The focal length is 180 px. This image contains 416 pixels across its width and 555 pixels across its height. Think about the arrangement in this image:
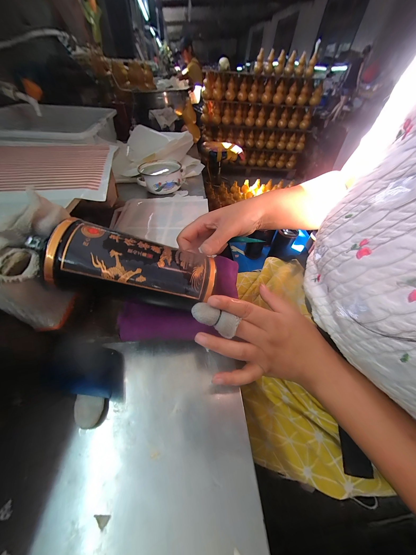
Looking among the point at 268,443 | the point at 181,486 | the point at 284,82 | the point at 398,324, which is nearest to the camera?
the point at 398,324

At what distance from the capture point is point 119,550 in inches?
5.67

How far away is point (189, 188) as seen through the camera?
0.601 meters

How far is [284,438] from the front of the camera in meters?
0.261

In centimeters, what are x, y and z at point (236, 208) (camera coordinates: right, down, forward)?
(4.1, -9.8, 24.8)

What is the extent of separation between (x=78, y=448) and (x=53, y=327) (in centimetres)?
12.7

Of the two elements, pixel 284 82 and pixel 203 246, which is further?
pixel 284 82

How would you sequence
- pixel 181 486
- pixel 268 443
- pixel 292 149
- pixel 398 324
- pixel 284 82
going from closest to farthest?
pixel 398 324 → pixel 181 486 → pixel 268 443 → pixel 284 82 → pixel 292 149

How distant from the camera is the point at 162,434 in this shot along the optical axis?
189mm

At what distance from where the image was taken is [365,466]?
21.7 cm

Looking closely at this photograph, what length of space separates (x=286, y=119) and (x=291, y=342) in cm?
246.2

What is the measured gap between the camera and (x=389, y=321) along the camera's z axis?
0.139 m

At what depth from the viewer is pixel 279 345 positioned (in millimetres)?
210

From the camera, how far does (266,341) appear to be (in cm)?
21.0

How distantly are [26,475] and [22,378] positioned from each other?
0.094m

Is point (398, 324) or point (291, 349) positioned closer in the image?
point (398, 324)

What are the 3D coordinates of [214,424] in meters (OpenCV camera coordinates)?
(0.007, 0.165, 0.198)

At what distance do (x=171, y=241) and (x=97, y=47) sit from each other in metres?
1.653

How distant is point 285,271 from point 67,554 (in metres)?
0.434

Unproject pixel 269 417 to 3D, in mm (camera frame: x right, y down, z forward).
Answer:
(95, 219, 274)

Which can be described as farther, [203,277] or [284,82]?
[284,82]

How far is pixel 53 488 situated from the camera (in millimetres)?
164

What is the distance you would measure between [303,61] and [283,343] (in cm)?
284.4
